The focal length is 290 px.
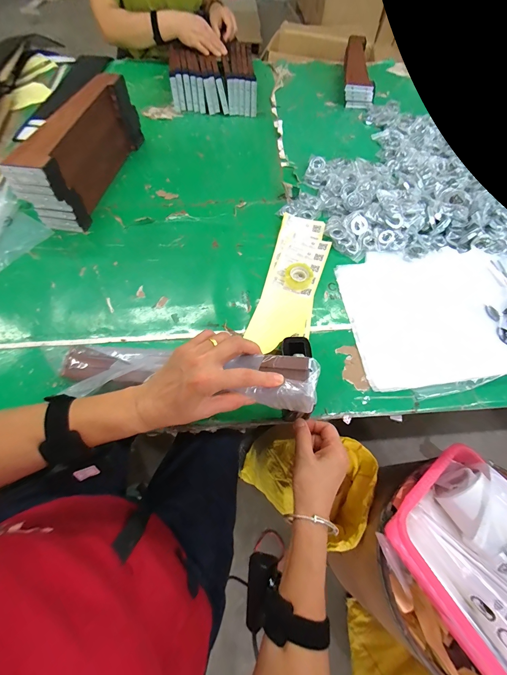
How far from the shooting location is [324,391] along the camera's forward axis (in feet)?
1.533

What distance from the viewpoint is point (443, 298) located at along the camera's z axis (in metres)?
0.534

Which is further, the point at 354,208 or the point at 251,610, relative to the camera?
the point at 354,208

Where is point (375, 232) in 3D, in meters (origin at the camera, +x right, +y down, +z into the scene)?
(0.247, -0.212, 0.584)

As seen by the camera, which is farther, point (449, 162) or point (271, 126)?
point (271, 126)

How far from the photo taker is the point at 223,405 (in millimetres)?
330

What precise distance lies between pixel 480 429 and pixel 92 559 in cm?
123.5

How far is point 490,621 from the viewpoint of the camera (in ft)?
1.403

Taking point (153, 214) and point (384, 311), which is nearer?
point (384, 311)

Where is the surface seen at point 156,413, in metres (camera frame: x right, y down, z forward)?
(-0.104, 0.082, 0.310)

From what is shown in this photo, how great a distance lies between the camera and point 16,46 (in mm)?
826

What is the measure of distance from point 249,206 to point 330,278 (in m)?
0.248

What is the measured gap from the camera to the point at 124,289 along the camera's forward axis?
0.527m

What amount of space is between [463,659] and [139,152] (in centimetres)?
116.9

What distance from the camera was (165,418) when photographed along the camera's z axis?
1.021 feet

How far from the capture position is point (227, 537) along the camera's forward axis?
485 mm

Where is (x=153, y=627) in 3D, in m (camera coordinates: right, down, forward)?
(-0.093, 0.269, 0.267)

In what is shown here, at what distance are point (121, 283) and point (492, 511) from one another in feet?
2.447

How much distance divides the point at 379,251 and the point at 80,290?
579mm

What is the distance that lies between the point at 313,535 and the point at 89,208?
2.355ft

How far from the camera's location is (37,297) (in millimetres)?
515

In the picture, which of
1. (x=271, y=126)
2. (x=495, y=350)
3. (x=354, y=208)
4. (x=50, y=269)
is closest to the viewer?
(x=495, y=350)

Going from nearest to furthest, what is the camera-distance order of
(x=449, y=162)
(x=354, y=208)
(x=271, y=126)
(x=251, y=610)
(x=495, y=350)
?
1. (x=251, y=610)
2. (x=495, y=350)
3. (x=354, y=208)
4. (x=449, y=162)
5. (x=271, y=126)
